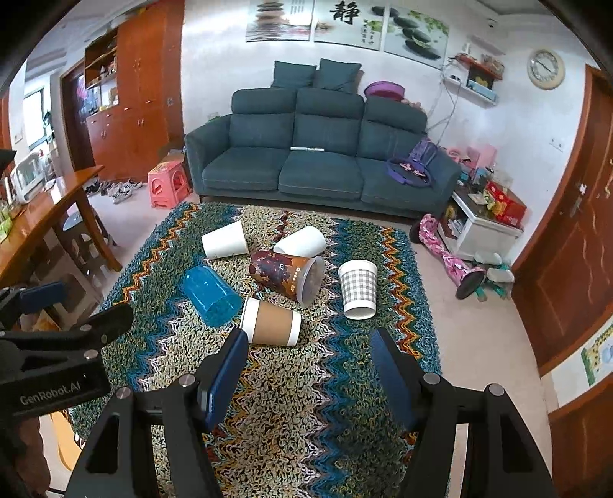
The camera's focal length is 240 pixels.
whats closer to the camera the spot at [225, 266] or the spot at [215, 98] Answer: The spot at [225, 266]
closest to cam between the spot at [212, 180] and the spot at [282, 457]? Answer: The spot at [282, 457]
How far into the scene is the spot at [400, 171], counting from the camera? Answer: About 1.52 meters
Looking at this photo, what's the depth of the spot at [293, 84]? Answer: About 1.54 meters
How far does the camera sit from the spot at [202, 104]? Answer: About 1.72 meters
